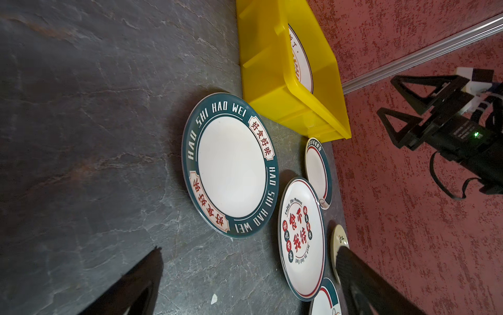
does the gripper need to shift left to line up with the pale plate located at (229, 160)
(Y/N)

Y

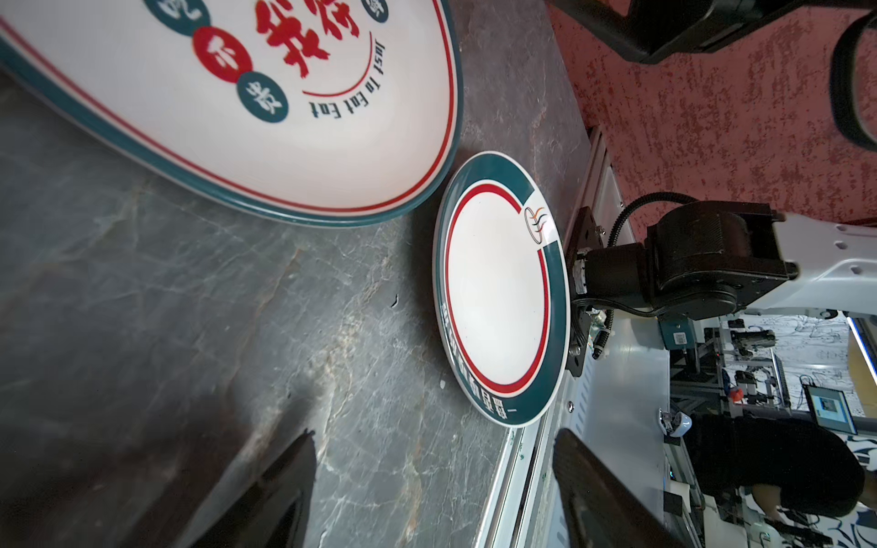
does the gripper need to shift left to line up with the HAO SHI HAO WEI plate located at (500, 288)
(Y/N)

N

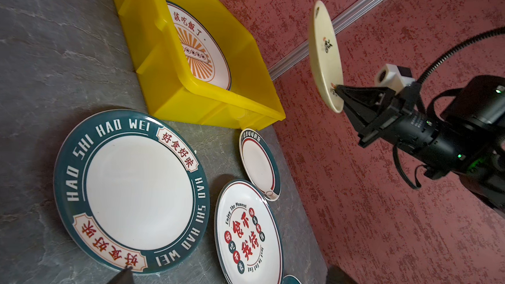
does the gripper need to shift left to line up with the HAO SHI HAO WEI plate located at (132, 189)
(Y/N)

Y

